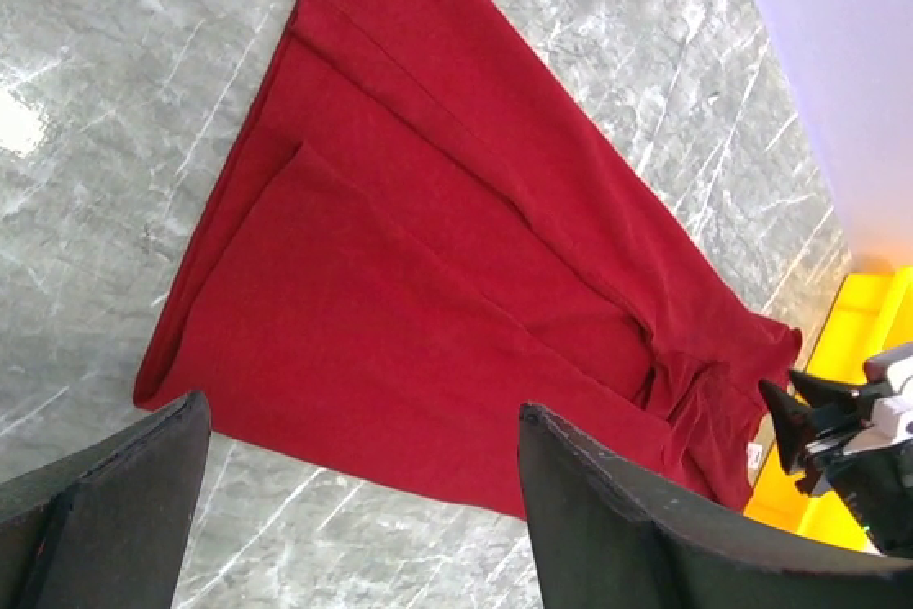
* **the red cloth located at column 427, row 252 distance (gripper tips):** 219 mm
